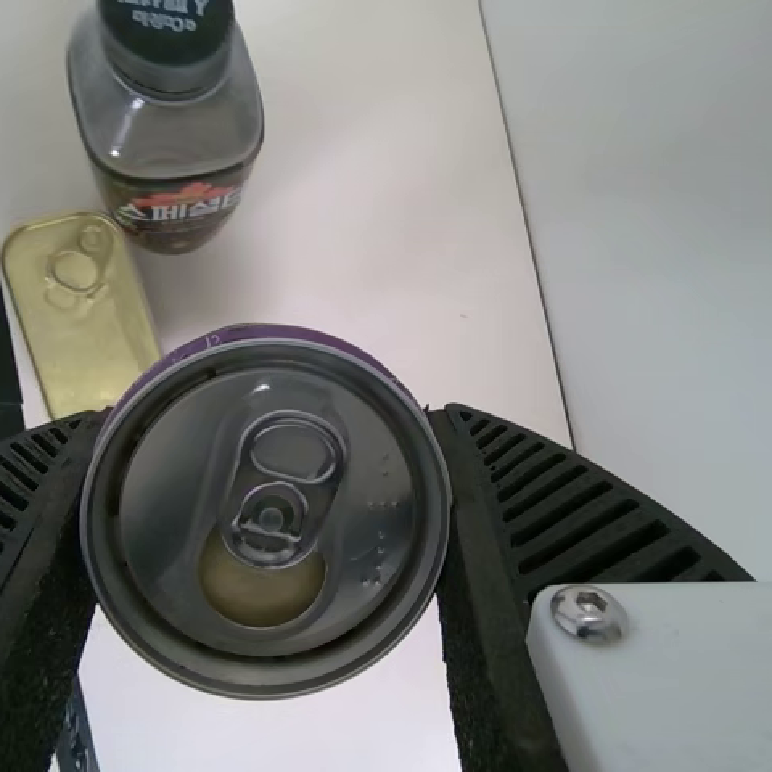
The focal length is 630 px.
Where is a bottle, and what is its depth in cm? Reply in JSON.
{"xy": [163, 84], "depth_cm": 18.8}
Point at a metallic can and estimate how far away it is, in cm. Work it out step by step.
Location: (266, 494)
Endpoints: (239, 695), (292, 327)
Size in the image = sqrt((292 - 239)^2 + (695 - 327)^2) = 372 px
Physical size: about 5.5 cm
Distance = focal length * physical size / size in the image = 630 * 5.5 / 372 = 9.3 cm
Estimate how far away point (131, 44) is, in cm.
17.8
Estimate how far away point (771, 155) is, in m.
0.237
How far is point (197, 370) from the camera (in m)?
0.092
